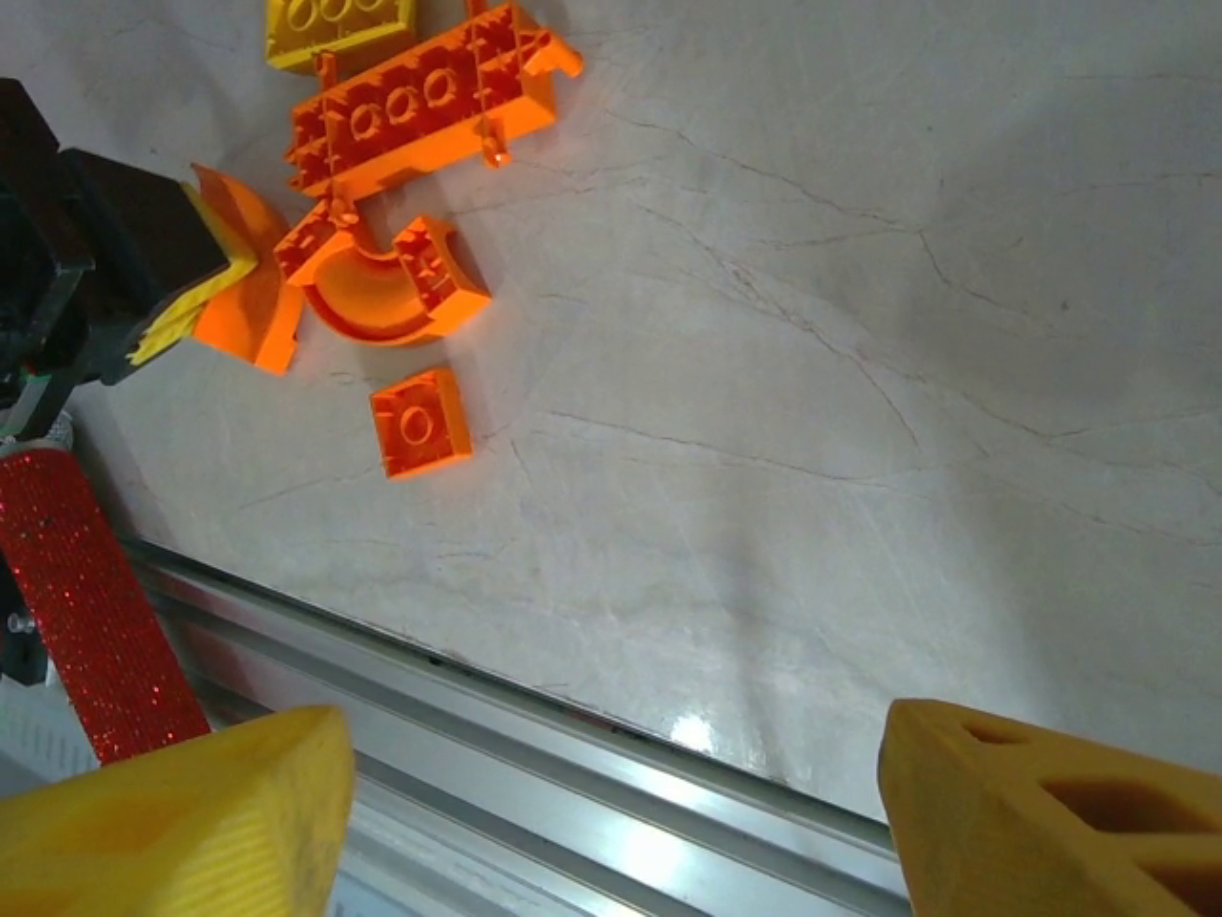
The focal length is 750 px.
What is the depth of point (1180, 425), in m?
0.18
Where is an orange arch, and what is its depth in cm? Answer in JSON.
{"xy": [382, 287], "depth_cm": 26.6}
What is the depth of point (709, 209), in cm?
22.4
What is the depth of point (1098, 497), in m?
0.18
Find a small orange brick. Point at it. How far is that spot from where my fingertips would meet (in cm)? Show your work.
Where the fingertips would meet: pixel (614, 744), depth ≈ 9.3 cm
Small orange brick: pixel (421, 421), depth ≈ 26.2 cm
Forward = object depth - fingertip depth = 26.2 - 9.3 = 16.9 cm
Right of the fingertips ≈ -6.5 cm
Down from the fingertips ≈ -4.9 cm
Straight-line distance = sqrt(forward^2 + right^2 + down^2) = sqrt(16.9^2 + (-6.5)^2 + (-4.9)^2) = 18.8 cm
